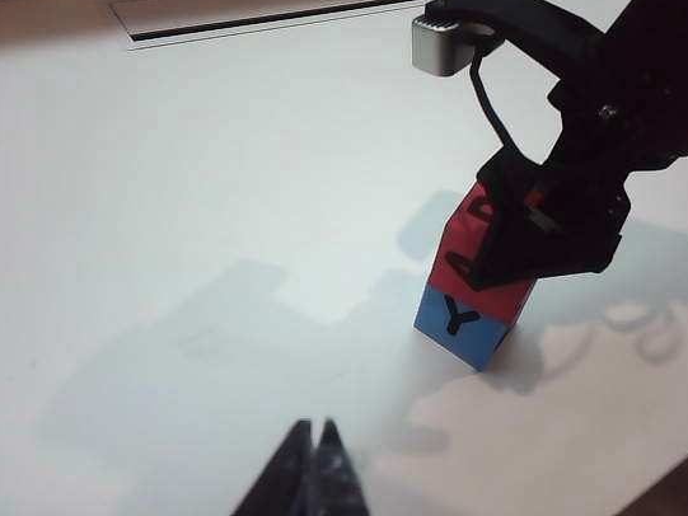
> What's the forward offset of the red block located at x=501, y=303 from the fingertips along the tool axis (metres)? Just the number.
0.183
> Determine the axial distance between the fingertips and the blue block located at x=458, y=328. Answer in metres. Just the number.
0.201
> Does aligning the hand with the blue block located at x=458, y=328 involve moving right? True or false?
True.
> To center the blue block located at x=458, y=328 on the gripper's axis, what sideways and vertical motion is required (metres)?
0.058 to the right, 0.146 down
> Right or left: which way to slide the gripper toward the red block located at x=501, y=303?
right
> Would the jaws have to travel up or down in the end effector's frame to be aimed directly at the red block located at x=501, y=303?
down
